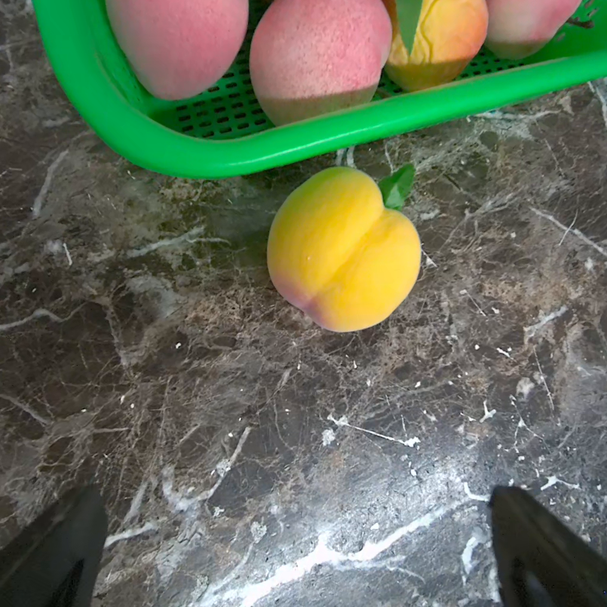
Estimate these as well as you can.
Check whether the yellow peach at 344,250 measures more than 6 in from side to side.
No

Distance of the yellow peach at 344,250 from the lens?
About 7.6 in

